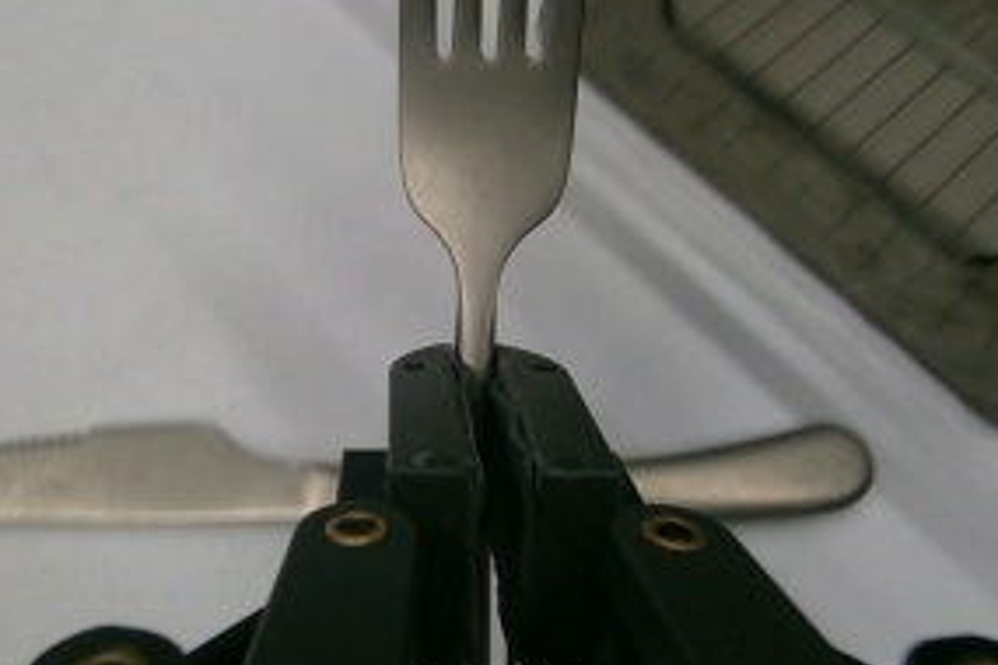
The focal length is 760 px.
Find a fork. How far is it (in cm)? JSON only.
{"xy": [484, 103], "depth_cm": 9.5}
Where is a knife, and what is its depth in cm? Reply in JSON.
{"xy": [141, 474], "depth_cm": 16.0}
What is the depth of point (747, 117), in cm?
16.1
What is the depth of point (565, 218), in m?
0.18
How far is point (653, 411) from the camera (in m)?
0.16
